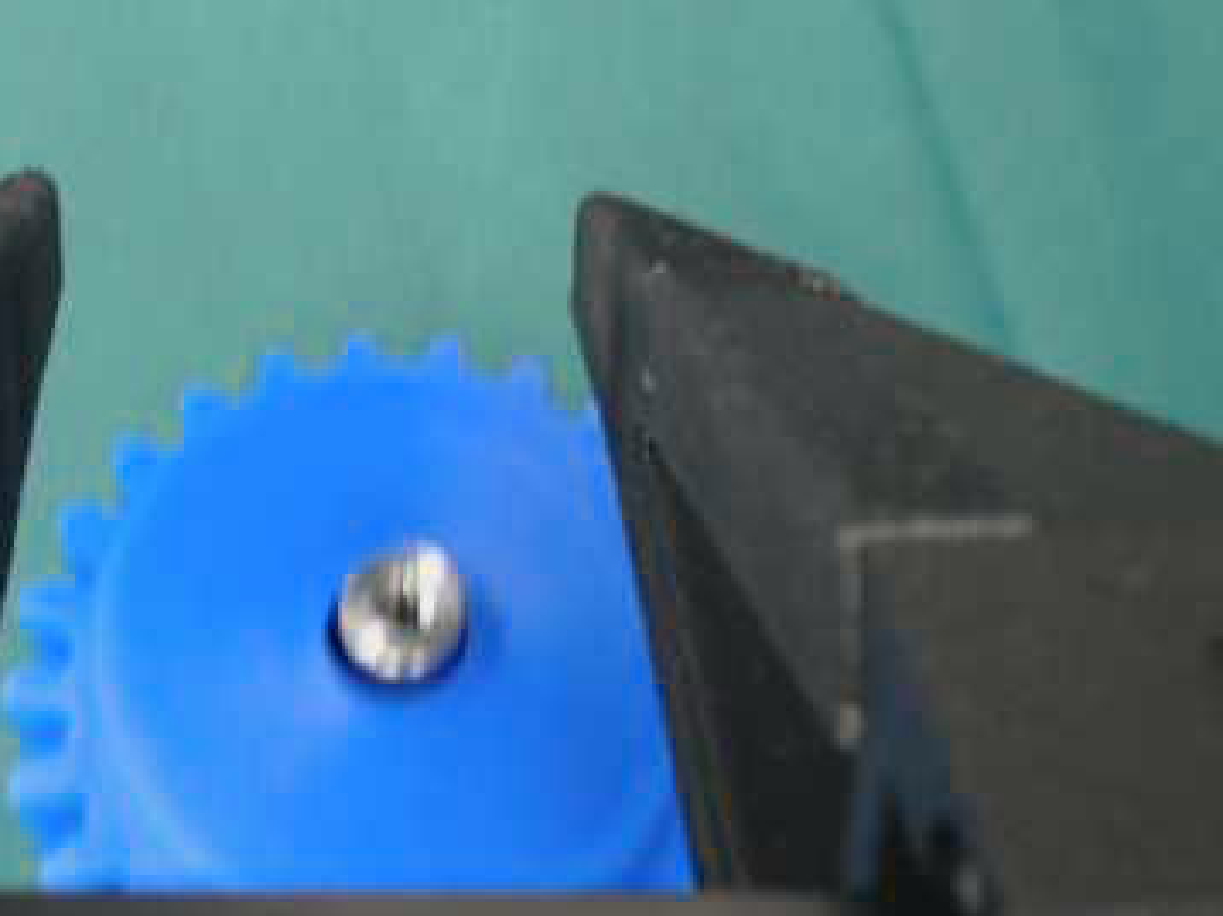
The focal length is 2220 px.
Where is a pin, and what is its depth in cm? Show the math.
Position in the image: (401, 610)
Edge pixels: (399, 548), (399, 685)
Apparent size = 685 − 548 = 137 px
Actual size ≈ 1.3 cm
Depth = focal length × actual size / apparent size = 2220 × 1.3 / 137 = 21.1 cm
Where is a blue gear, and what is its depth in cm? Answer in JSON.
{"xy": [285, 688], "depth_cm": 20.9}
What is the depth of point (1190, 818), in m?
0.079
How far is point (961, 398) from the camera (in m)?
0.111
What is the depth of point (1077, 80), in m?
0.297
